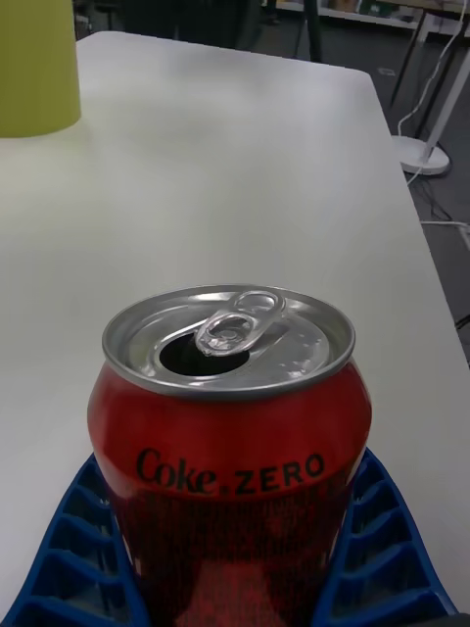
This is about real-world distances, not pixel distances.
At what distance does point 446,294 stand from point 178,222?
1.531 metres

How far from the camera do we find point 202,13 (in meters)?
1.446

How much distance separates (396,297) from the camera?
1.074 feet

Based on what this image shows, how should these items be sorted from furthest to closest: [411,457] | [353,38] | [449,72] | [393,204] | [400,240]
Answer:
[353,38], [449,72], [393,204], [400,240], [411,457]

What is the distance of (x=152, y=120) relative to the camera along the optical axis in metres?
0.537

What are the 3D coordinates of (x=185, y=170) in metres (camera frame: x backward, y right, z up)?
(-0.442, -0.055, 0.167)

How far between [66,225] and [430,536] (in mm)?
352

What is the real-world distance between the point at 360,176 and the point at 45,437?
44.9cm

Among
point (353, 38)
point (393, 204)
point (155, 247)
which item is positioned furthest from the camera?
point (353, 38)

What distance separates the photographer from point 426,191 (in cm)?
220.3

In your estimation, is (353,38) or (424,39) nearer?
(424,39)

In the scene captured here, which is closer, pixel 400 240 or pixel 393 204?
pixel 400 240

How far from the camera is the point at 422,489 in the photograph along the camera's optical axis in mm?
214

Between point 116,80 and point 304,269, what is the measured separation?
1.728 feet

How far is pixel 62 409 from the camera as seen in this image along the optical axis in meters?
0.223

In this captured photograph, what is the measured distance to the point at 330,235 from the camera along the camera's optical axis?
382 millimetres

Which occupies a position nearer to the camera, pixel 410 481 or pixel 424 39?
pixel 410 481

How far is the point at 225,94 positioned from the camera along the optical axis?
2.115 ft

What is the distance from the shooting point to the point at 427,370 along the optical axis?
275mm

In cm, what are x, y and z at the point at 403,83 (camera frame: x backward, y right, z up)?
(-353.5, 157.9, 215.1)

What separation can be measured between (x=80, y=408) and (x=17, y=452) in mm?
38

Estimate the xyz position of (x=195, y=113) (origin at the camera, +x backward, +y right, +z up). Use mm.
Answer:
(-573, -57, 303)

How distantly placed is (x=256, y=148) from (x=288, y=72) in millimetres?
399
